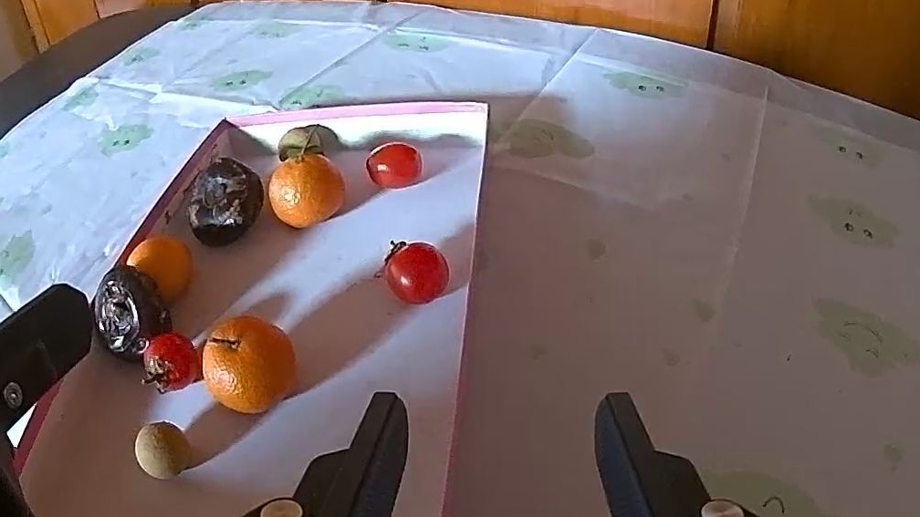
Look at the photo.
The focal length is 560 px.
<question>Which is narrower in reality: the dark fruit located at (x=225, y=202) or the red tomato located at (x=418, y=273)?
[A] the red tomato
[B] the dark fruit</question>
<answer>A</answer>
<question>What horizontal direction, left or right, takes the red tomato located at (x=418, y=273) to the orange located at (x=245, y=355) in this picture?
[A] left
[B] right</question>
<answer>A</answer>
<question>Should the dark fruit located at (x=225, y=202) be moved right or left so that it lands in the horizontal middle of the photo?
[A] left
[B] right</question>
<answer>B</answer>
<question>Vertically in the frame, which direction is the red tomato located at (x=418, y=273) from the orange located at (x=245, y=355): down or up?
[A] up
[B] down</question>
<answer>A</answer>
